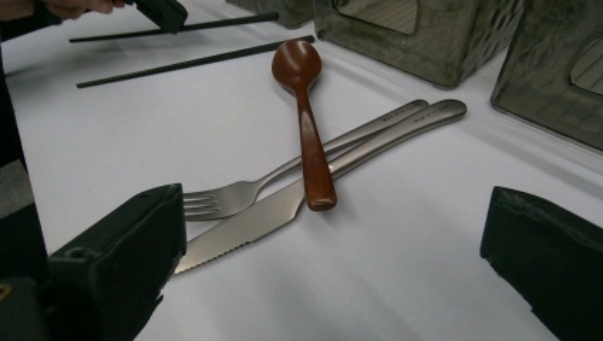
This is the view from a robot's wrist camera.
Relative to the camera, the point at (204, 290) sits at a depth of 15.2 centimeters.
In this image, the depth of the brown wooden spoon located at (309, 114) is roughly 20.9 centimeters.
Looking at the point at (299, 182) and the point at (334, 22), the one further back is the point at (334, 22).
From the lens, the point at (189, 220) is about 18.0 centimeters away.
The segment joining the brown wooden spoon located at (309, 114) and the point at (101, 164) has a length of 15.8 centimeters.
The point at (441, 195) has a depth from the camera of 16.7 centimeters.
The point at (101, 164) sits 22.8 centimeters from the camera.
